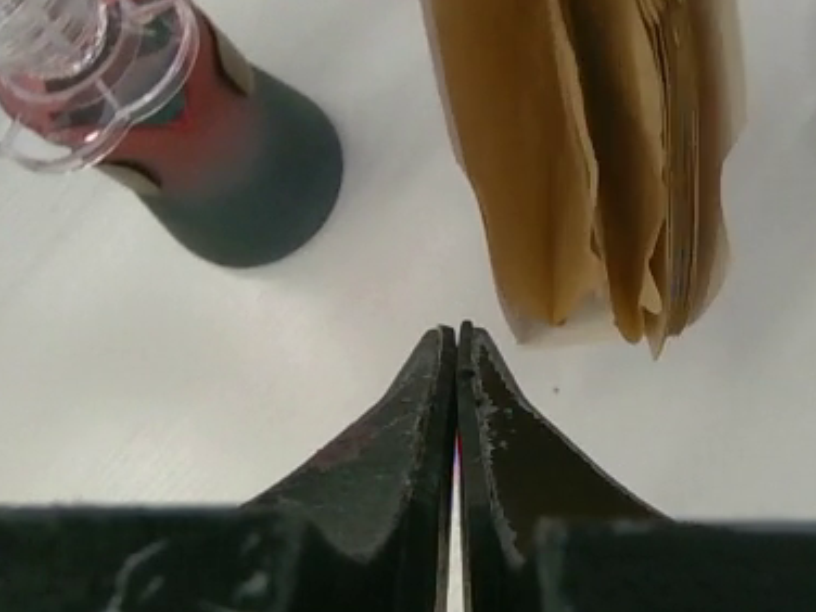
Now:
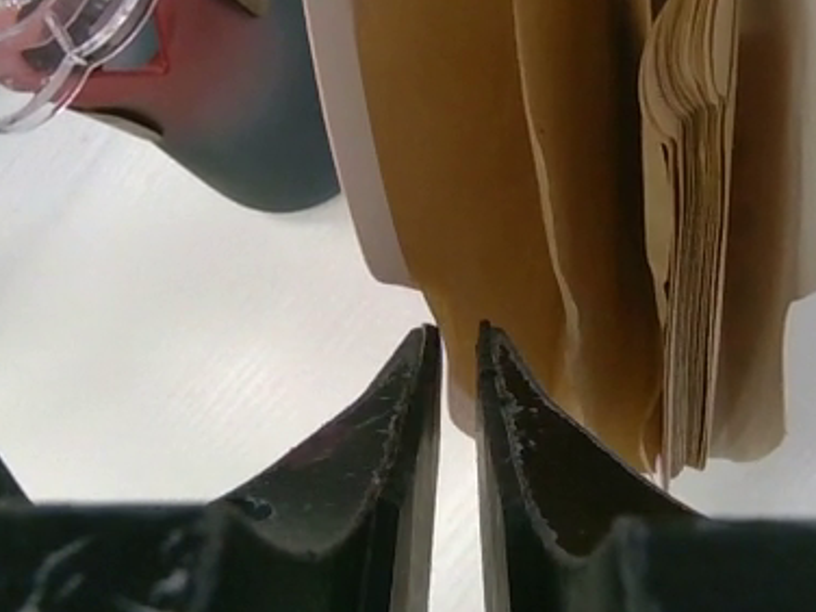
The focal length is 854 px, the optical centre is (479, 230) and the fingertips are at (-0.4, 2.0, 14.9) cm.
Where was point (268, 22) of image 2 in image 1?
[254, 103]
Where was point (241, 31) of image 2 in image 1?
[236, 107]
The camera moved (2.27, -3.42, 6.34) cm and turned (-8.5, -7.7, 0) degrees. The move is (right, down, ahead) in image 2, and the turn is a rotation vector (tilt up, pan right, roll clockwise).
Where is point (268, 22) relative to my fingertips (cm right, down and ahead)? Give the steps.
In image 1: (254, 103)
Lens distortion: small
Without the rotation = (254, 103) rotated by (8.5, 7.7, 0) degrees = (368, -25)
Disparity in x = 368 - 268 = 100 px
Pixels from centre = 368 - 479 = -111 px
Depth = (focal length × move right - pixels from centre × move ahead) / disparity = (854 × 2.27 - (-111) × 6.34) / 100 = (1938.58 - (-703.74)) / 100 = 2642.32 / 100 = 26.4 cm
Right of the camera = (x - centre x) × depth / focal length = (268 - 479) × 26.4 / 854 = -6.5 cm
Down from the camera = (y - centre y) × depth / focal length = (22 - 230) × 26.4 / 854 = -6.4 cm
From the fingertips = (right, down, depth) - fingertips = (-6.5, -6.4, 26.4) - (-0.4, 2.0, 14.9) = (-6.1, -8.4, 11.5) cm
Between the fingers? no
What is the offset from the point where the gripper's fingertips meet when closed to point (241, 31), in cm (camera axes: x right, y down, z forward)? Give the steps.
In image 1: (236, 107)
Lens distortion: small
Without the rotation = (236, 107) rotated by (8.5, 7.7, 0) degrees = (351, -21)
Disparity in x = 351 - 241 = 110 px
Pixels from centre = 351 - 479 = -128 px
Depth = (focal length × move right - pixels from centre × move ahead) / disparity = (854 × 2.27 - (-128) × 6.34) / 110 = (1938.58 - (-811.52)) / 110 = 2750.1 / 110 = 25.0 cm
Right of the camera = (x - centre x) × depth / focal length = (241 - 479) × 25.0 / 854 = -7.0 cm
Down from the camera = (y - centre y) × depth / focal length = (31 - 230) × 25.0 / 854 = -5.8 cm
From the fingertips = (right, down, depth) - fingertips = (-7.0, -5.8, 25.0) - (-0.4, 2.0, 14.9) = (-6.6, -7.8, 10.1) cm
Between the fingers? no
